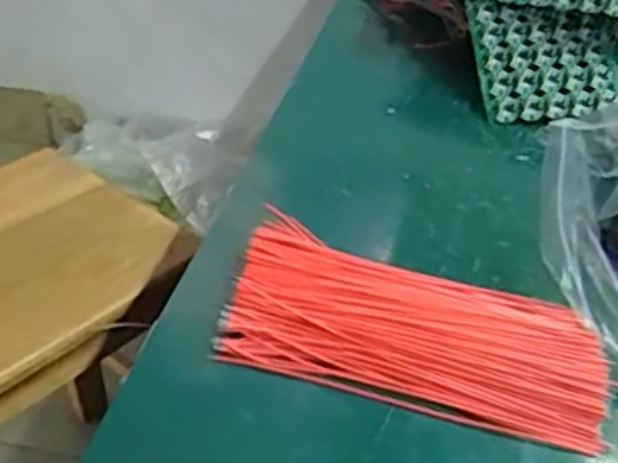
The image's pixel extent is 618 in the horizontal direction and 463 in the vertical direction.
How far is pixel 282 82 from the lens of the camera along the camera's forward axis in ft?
4.863

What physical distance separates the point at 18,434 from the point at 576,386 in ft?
3.346

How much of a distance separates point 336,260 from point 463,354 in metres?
0.083

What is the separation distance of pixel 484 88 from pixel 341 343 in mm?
282

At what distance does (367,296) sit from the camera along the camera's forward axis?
0.417 meters

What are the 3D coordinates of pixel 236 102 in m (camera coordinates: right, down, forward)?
(-0.134, -0.239, 1.577)

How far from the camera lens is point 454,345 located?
15.61 inches

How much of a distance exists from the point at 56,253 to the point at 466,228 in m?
0.392

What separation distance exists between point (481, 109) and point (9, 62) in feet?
4.642

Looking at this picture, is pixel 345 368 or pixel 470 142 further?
pixel 470 142

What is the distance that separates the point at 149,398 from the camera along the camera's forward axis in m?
0.379

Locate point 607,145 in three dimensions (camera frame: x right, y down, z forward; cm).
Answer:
(15.0, -4.3, 42.3)

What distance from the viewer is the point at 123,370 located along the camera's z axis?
1109 mm

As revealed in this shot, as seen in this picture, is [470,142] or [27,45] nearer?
[470,142]

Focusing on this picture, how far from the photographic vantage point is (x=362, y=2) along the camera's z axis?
0.782 meters

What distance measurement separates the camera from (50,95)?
1.768 meters

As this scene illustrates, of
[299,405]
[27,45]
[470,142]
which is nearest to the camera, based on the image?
[299,405]

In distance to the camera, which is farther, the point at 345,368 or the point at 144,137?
the point at 144,137

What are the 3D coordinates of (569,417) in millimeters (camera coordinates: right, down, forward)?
(115, 82, 377)

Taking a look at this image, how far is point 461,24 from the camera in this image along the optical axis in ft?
2.236

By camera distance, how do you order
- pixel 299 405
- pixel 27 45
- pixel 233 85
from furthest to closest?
1. pixel 27 45
2. pixel 233 85
3. pixel 299 405

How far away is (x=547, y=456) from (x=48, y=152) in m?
0.710

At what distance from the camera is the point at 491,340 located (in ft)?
1.298
